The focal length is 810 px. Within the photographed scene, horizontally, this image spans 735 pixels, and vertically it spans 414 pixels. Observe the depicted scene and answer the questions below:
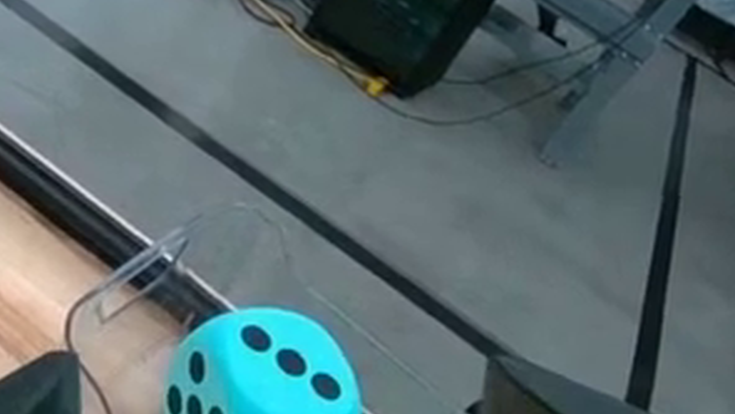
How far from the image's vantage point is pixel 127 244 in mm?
516

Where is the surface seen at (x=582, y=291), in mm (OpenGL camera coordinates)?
(636, -262, -2627)

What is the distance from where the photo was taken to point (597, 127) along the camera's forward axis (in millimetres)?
3704

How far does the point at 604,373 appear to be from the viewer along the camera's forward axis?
2363 mm

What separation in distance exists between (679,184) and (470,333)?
1852 mm

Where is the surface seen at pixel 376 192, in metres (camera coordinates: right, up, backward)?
(0.015, 0.042, -2.464)

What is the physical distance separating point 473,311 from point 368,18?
3.946ft

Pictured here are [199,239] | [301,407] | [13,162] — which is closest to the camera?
[301,407]

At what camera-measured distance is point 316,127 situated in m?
2.56

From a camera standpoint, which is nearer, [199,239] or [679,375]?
[199,239]

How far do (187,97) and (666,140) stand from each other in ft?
8.19

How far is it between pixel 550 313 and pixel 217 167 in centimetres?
104.8

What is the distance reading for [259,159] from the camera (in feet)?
7.49

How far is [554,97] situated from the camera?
3.65 m

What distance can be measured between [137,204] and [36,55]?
23.15 inches

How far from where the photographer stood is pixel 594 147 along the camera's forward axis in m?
3.56

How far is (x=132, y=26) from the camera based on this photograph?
2.48 metres

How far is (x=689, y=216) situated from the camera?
11.366 feet

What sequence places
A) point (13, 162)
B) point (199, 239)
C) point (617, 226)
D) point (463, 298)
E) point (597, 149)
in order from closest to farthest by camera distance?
point (199, 239), point (13, 162), point (463, 298), point (617, 226), point (597, 149)

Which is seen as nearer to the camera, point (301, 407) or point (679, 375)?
point (301, 407)

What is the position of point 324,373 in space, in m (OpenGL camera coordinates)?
(-0.024, -0.087, -0.423)

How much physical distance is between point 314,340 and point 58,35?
207.4 centimetres
